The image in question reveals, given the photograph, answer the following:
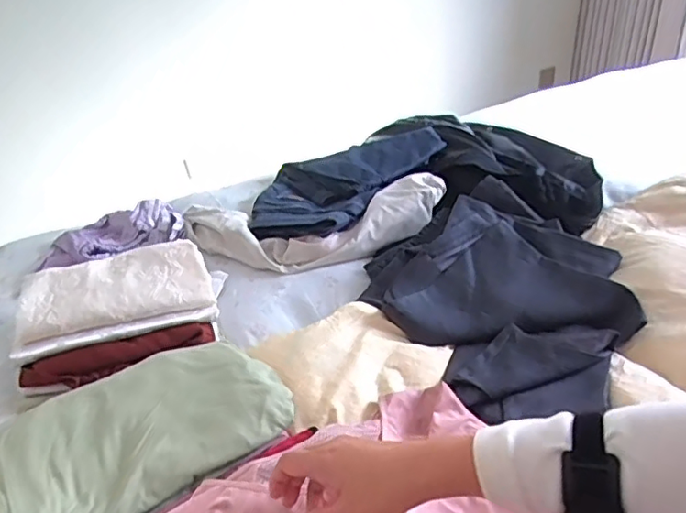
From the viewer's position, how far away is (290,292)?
0.918 meters

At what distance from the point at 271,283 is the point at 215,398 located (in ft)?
1.029

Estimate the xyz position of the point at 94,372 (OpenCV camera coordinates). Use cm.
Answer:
(-32.6, 15.2, 76.4)

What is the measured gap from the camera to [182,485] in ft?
1.909

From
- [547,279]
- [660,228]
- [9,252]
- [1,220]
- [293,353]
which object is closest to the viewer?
[293,353]

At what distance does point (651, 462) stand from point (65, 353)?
0.676 meters

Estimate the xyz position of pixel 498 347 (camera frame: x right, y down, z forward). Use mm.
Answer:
(200, 118, 751)

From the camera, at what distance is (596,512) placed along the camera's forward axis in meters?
0.382

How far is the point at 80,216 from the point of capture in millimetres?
2348

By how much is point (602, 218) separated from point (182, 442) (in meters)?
0.772

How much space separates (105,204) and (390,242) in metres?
1.726

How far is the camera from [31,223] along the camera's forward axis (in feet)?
7.500

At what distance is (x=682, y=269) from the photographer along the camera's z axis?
81.7 centimetres

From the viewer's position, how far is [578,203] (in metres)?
1.007

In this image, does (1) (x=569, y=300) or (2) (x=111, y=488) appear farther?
(1) (x=569, y=300)

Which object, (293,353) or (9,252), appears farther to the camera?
(9,252)

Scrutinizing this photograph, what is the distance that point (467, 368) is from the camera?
2.385 ft

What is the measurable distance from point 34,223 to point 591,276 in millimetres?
2167

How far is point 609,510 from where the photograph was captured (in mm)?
379

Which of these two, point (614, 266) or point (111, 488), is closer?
point (111, 488)

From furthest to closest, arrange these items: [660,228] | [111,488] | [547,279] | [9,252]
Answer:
[9,252], [660,228], [547,279], [111,488]

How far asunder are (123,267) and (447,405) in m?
0.493

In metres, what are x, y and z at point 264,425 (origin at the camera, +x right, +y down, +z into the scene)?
(-0.084, 0.180, 0.621)
